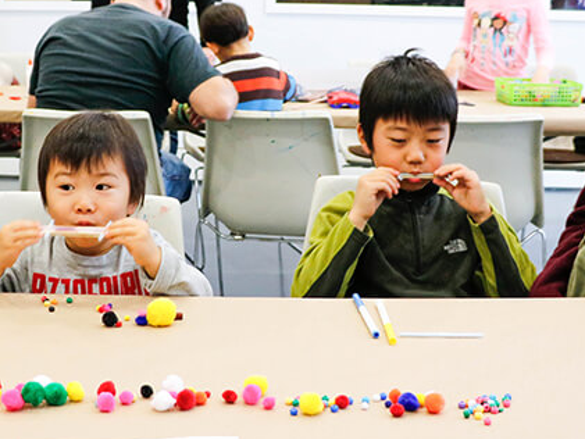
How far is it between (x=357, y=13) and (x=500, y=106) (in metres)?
2.80

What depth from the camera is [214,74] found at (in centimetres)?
304

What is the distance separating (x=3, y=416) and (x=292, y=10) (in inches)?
217

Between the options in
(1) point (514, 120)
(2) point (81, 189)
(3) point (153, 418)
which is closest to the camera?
(3) point (153, 418)

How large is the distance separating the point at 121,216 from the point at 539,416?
91cm

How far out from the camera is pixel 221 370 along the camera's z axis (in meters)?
1.21

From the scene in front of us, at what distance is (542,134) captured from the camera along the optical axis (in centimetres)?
336

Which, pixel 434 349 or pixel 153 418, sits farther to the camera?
pixel 434 349

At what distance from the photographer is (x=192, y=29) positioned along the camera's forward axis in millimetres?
6304

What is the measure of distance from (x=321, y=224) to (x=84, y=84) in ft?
4.62

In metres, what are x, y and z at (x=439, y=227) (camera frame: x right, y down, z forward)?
(0.30, 0.01, 1.95)

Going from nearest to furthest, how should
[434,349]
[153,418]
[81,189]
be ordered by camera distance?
[153,418]
[434,349]
[81,189]

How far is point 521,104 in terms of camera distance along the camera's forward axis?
148 inches

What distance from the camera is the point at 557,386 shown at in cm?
119

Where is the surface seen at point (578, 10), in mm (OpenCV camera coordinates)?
(1946, -1432, 6439)

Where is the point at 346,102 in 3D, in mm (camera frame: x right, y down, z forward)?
(212, -466, 3688)

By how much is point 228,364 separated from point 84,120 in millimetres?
705

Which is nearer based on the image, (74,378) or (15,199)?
(74,378)

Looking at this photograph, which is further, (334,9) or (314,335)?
(334,9)

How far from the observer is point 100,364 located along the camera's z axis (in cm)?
121

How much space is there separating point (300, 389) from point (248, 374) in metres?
0.08

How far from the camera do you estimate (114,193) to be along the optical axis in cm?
172

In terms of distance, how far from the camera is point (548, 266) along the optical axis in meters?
1.93
